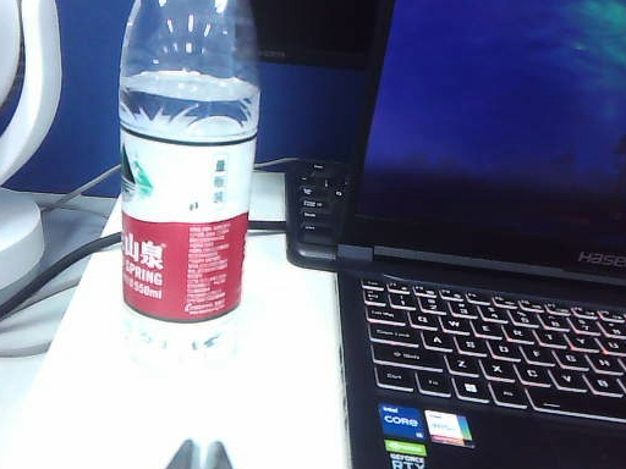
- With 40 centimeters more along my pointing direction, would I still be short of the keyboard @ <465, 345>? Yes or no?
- no
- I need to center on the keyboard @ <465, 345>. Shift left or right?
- right
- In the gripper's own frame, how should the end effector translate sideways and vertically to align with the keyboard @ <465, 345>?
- right: 12.3 centimeters, then down: 13.0 centimeters
